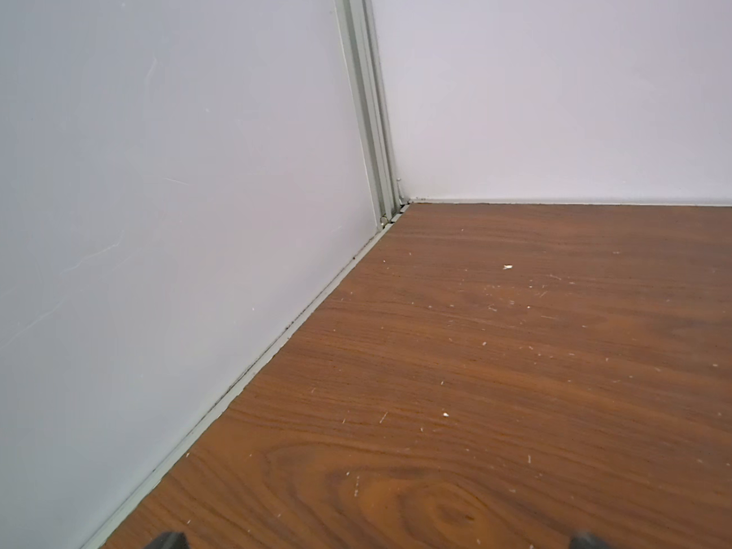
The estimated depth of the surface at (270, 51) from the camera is 386 mm.
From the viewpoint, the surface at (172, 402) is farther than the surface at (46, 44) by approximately 70 mm.
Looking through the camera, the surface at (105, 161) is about 271 mm away.
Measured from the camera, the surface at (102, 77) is 267 mm away.
